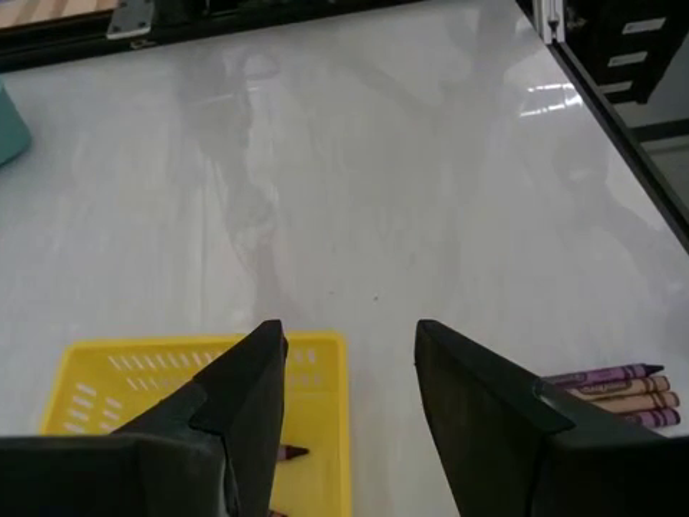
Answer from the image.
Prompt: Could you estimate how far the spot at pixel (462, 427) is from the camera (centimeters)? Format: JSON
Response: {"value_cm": 8.2}

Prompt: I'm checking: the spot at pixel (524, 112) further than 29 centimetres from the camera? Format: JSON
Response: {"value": true}

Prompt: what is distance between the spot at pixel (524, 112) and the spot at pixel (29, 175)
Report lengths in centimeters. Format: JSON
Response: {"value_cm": 45.1}

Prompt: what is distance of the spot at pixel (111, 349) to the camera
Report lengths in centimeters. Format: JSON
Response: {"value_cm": 24.5}

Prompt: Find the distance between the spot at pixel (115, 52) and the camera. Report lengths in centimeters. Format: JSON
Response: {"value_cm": 52.1}

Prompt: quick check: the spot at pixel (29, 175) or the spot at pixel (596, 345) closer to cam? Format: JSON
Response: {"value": "spot at pixel (596, 345)"}

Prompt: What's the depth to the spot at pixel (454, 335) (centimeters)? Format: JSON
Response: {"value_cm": 9.7}

